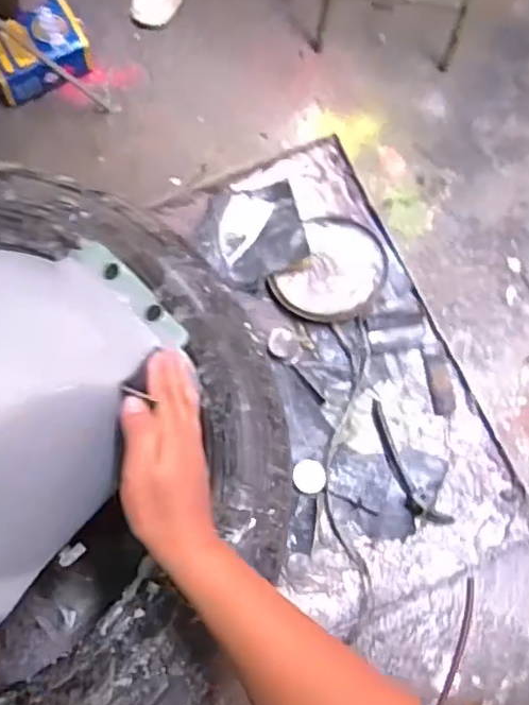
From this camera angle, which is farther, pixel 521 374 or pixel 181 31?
pixel 181 31

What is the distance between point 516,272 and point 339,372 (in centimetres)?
105.4

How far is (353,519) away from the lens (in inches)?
29.95

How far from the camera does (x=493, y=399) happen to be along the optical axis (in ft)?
5.202

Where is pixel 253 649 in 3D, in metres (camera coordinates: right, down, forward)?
(-0.007, 0.202, 0.407)

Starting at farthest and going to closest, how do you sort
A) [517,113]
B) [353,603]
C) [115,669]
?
[517,113] → [353,603] → [115,669]

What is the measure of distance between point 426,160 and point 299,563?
1.420m

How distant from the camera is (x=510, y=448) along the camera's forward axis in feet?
5.050

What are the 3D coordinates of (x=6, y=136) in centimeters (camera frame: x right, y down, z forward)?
(-68.2, -55.3, 175.8)

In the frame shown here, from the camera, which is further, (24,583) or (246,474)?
(246,474)

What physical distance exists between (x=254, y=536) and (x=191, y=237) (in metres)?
0.481

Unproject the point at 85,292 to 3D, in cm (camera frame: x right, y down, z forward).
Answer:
(-15.7, -4.9, 56.6)

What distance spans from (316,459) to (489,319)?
1.003 meters

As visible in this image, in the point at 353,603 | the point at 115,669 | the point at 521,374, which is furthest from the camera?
the point at 521,374

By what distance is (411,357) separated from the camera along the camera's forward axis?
33.18 inches

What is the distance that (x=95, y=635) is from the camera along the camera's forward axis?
20.75 inches

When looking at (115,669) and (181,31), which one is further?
(181,31)

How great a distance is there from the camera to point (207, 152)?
1.770 meters

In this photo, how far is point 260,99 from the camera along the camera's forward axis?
6.200ft

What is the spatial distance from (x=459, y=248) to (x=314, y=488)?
113.3 cm

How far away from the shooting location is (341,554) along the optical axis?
0.747 meters

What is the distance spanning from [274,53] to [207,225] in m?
1.207

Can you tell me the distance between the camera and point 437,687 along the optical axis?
1.289 metres
